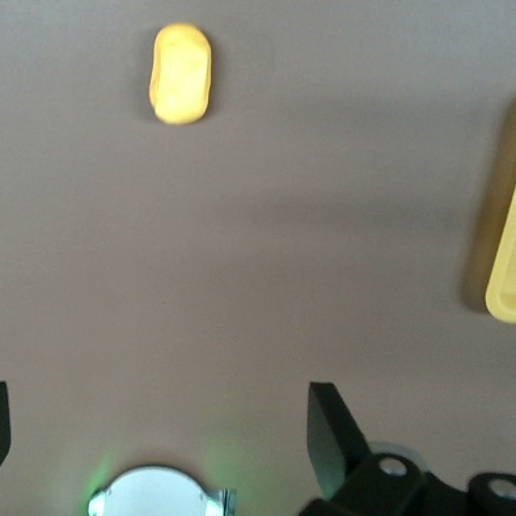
how far in front of the tool tip is the potato, along the approach
Report lengths in cm. Round it.
Approx. 31 centimeters
sideways and vertical correction to aim the gripper at the potato? Report lengths in cm. Round it.
Right 0 centimeters / up 17 centimeters
